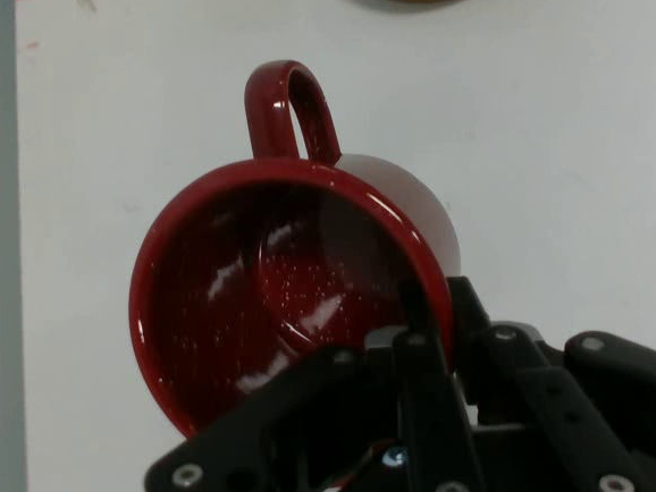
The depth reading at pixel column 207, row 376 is 0.219 m.
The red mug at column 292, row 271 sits 0.246 m from the camera.
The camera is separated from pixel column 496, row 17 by 0.337 m.
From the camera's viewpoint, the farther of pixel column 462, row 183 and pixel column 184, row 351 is pixel column 462, row 183.
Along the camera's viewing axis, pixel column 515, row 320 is 0.311 m out.
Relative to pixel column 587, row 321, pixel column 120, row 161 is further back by 0.114 m.
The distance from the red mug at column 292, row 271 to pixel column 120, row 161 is 0.211 m.
